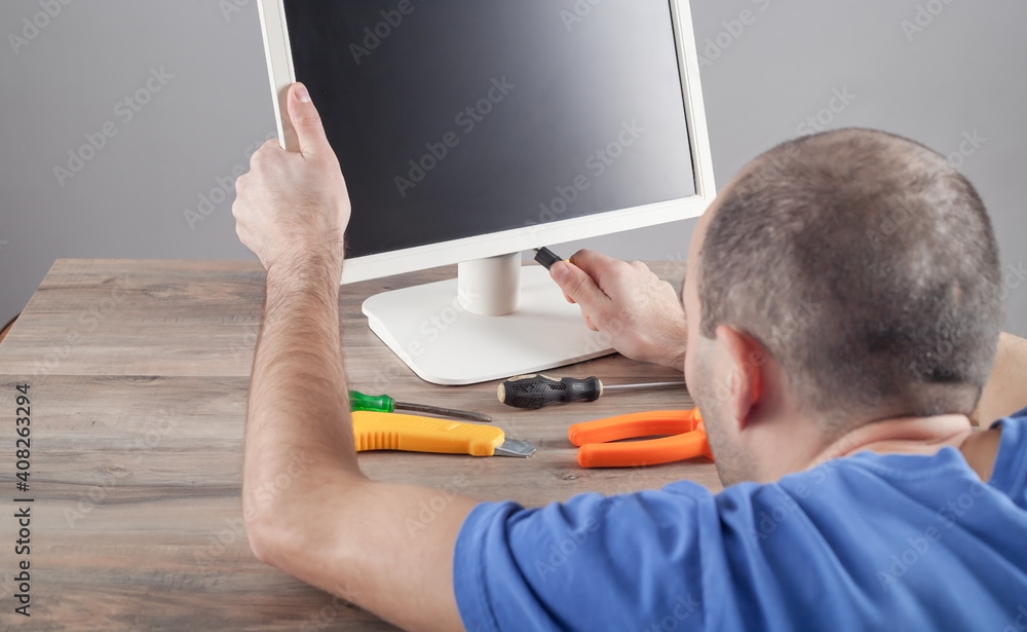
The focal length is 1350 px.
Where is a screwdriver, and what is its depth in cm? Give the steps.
Pixel: (563, 391)
Opposite edges: (499, 393), (682, 384)
Size in the image = sqrt((682 - 499)^2 + (393 - 384)^2) = 183 px
True size: about 16.9 cm
Depth = focal length * true size / size in the image = 1350 * 16.9 / 183 = 124.7 cm
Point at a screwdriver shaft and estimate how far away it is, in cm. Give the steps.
Pixel: (445, 412)
Opposite edges: (395, 404), (491, 419)
Size in the image = sqrt((491 - 395)^2 + (419 - 404)^2) = 97 px
True size: about 8.8 cm
Depth = focal length * true size / size in the image = 1350 * 8.8 / 97 = 122.5 cm
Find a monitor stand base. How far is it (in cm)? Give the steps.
Pixel: (483, 338)
Opposite edges: (372, 328), (608, 340)
Size in the image = sqrt((608 - 372)^2 + (340 - 328)^2) = 236 px
True size: about 24.0 cm
Depth = focal length * true size / size in the image = 1350 * 24.0 / 236 = 137.3 cm
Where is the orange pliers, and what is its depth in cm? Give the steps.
Pixel: (640, 451)
Opposite edges: (571, 442), (705, 434)
Size in the image = sqrt((705 - 571)^2 + (442 - 434)^2) = 134 px
True size: about 11.7 cm
Depth = focal length * true size / size in the image = 1350 * 11.7 / 134 = 117.9 cm
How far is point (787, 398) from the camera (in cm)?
95.4
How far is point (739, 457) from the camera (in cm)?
99.6
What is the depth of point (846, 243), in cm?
91.3
